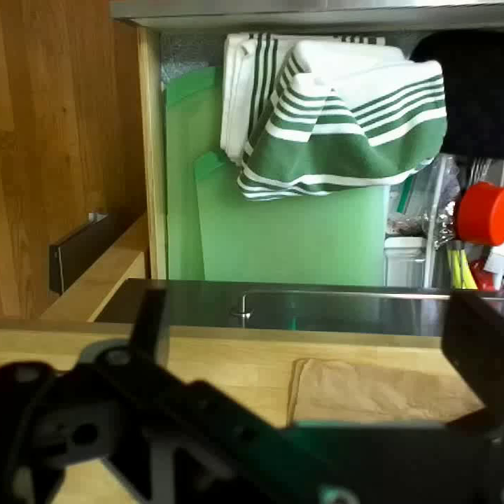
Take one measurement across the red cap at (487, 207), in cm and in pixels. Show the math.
Real size ≈ 8.7 cm
Opposite edges: (479, 244), (493, 184)
Size in the image = √((493 − 479)² + (244 − 184)²) = 62 px
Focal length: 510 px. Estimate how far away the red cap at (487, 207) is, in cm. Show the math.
Depth = focal length × real size ÷ size in the image = 510 × 8.7 ÷ 62 = 71.6 cm
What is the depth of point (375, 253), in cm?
79.1
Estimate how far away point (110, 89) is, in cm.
131.1
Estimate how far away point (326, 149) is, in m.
0.672
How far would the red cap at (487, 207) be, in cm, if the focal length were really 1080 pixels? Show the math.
Depth = focal length × real size ÷ size in the image = 1080 × 8.7 ÷ 62 = 151.5 cm
